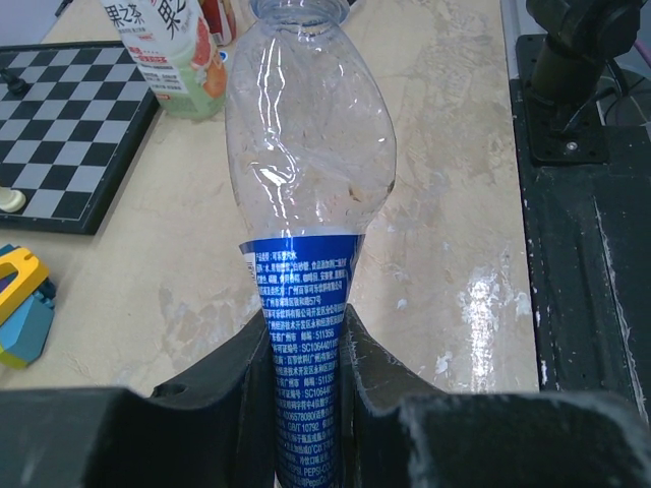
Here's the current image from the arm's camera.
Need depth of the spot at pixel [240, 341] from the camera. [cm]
10.4 cm

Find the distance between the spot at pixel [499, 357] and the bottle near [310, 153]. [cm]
27.4 cm

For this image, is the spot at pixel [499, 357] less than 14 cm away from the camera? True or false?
false

